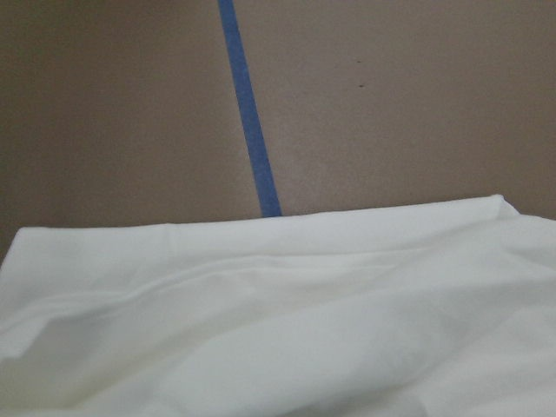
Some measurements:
### Let me check the distance from the spot at pixel [233, 247] to the spot at pixel [190, 234]. Use centimetres.
2.1 cm.

### Depth check: which is nearer the camera, the spot at pixel [36, 36] or the spot at pixel [304, 342]?
The spot at pixel [304, 342].

### Which of the spot at pixel [279, 389] and the spot at pixel [452, 267] is at the front, depth-wise?
The spot at pixel [279, 389].

